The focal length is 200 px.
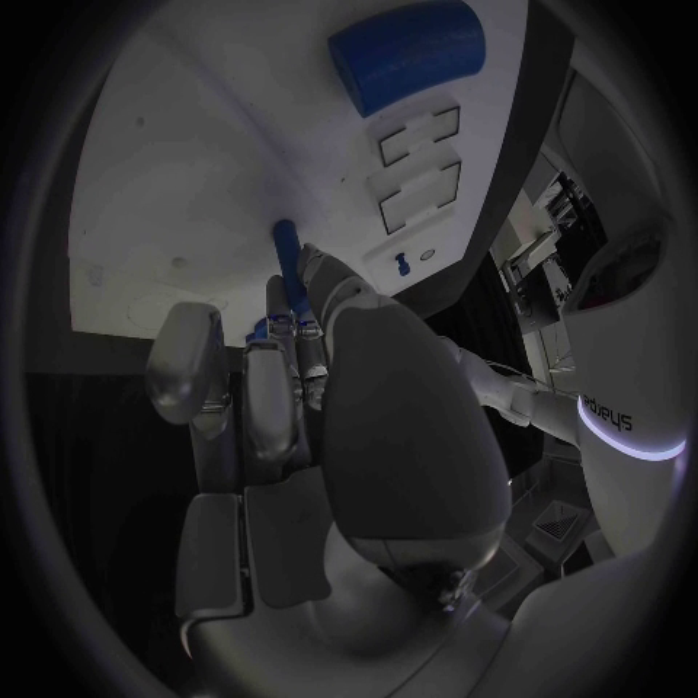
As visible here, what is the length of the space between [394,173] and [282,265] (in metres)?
0.088

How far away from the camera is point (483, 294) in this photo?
127.2cm

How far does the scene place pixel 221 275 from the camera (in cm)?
13.2

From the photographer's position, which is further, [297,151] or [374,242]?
[374,242]

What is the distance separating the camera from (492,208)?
19.4 centimetres

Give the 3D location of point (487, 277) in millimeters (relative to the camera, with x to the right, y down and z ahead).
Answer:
(1123, -450, 1249)

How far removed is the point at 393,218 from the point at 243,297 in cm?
15.0

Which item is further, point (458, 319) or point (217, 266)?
point (458, 319)

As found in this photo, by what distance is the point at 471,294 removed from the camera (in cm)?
130.2

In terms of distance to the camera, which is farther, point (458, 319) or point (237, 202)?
point (458, 319)

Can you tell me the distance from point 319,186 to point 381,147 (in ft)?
0.153

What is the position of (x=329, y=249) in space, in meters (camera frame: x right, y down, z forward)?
(-0.014, -0.075, 0.176)

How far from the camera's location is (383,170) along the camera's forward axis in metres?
0.108

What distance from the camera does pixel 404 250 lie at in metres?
0.216

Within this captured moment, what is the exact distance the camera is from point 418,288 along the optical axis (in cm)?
37.6

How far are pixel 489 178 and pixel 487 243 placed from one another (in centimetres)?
19.5

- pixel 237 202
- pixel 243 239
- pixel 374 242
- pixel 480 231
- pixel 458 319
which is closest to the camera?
pixel 237 202

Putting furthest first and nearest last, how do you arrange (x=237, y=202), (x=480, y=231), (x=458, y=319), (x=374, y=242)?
(x=458, y=319), (x=480, y=231), (x=374, y=242), (x=237, y=202)

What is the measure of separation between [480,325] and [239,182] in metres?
1.651

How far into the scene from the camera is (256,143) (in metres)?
0.066

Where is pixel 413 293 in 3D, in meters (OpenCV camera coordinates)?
(0.147, -0.094, 0.391)

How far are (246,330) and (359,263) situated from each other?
0.547 ft

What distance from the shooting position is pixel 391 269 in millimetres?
253
